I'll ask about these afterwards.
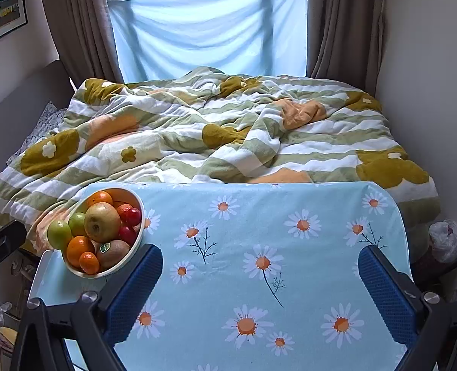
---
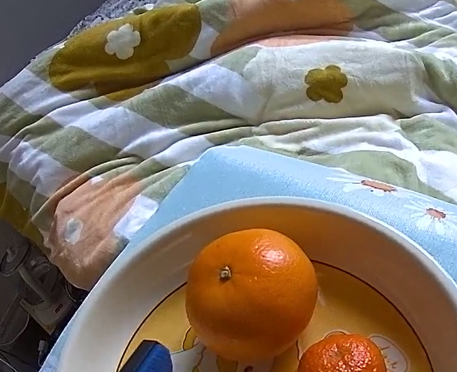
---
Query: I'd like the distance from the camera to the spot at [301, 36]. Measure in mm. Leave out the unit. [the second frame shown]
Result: 646
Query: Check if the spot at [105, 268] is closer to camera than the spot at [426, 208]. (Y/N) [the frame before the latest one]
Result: Y
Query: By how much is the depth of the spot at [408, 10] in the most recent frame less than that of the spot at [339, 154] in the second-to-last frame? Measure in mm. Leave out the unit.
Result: 96
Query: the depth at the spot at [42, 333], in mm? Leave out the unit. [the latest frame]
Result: 1159
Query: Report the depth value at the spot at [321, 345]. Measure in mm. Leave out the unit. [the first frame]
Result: 243
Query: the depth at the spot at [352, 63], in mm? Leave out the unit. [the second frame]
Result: 544
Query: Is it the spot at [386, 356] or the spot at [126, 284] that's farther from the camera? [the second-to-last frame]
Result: spot at [386, 356]
